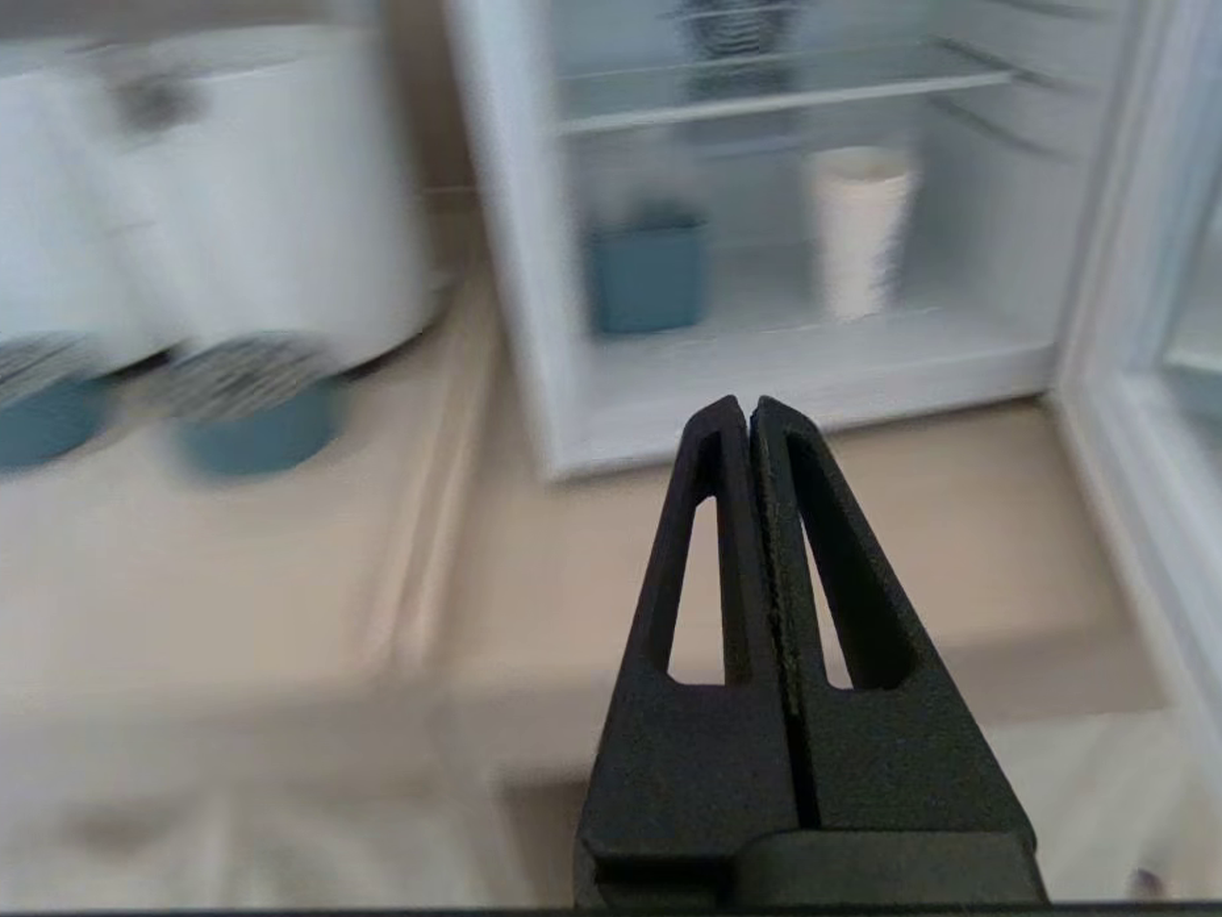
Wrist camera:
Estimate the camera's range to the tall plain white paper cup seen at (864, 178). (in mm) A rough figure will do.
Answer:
549
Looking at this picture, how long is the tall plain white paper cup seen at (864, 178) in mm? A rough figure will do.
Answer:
111
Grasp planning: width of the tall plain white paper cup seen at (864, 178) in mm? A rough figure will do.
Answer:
57
